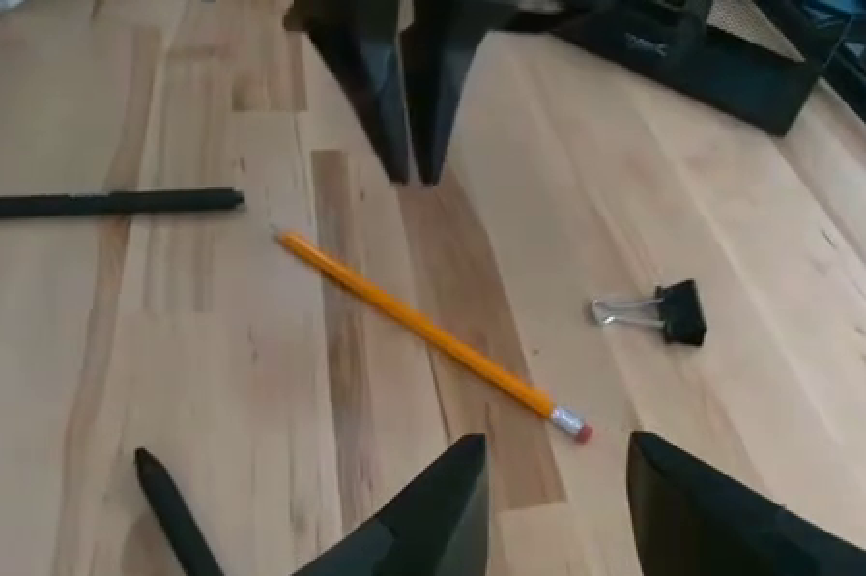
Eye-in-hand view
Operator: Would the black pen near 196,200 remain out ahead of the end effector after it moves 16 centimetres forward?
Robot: yes
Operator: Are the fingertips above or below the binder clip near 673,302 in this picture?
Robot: below
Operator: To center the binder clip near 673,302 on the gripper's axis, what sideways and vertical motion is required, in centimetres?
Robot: right by 7 centimetres and down by 3 centimetres
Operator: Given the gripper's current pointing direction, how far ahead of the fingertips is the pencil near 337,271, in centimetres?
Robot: 20 centimetres
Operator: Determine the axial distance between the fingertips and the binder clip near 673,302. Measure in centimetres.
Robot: 21 centimetres
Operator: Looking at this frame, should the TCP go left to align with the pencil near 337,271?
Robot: yes
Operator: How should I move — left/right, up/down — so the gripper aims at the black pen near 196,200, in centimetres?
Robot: left by 16 centimetres and up by 2 centimetres
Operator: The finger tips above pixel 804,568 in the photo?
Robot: yes
